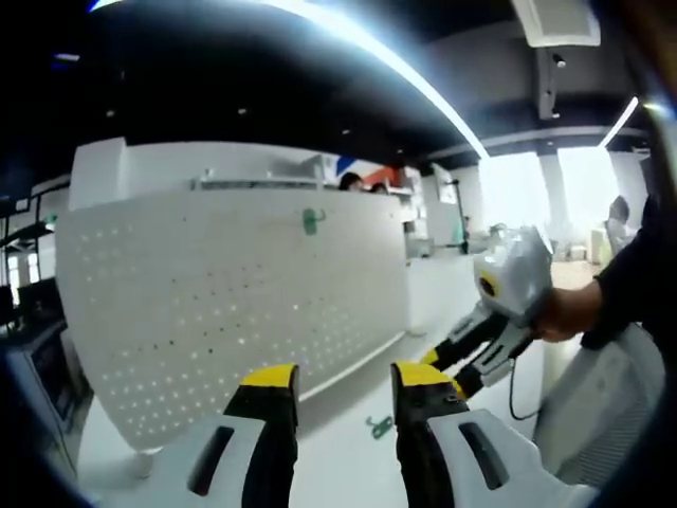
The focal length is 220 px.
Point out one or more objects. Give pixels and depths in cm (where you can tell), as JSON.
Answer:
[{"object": "white table", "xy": [348, 466]}, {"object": "white pegboard plate", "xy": [233, 296], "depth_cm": 28.5}]

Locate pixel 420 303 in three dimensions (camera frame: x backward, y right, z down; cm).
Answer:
(-81.0, 29.8, 16.9)

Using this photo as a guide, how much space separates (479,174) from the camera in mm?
4449

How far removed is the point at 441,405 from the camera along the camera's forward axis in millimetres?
65

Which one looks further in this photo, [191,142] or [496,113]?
[496,113]

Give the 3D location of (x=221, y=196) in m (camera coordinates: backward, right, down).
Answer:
(-0.273, -0.167, -0.087)

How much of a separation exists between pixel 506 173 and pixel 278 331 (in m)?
5.702

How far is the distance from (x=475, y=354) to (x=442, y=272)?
3.093 ft

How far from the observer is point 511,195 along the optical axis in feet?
12.749

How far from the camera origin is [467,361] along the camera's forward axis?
380mm

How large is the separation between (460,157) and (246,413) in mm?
5951

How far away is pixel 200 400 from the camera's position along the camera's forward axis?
9.06 inches

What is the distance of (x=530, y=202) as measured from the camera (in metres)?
3.520

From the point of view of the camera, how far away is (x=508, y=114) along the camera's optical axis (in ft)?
8.247

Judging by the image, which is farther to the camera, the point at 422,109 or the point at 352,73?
the point at 422,109

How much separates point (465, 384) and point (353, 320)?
0.974ft

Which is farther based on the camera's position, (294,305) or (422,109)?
(422,109)

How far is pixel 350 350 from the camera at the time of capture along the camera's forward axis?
17.27 inches
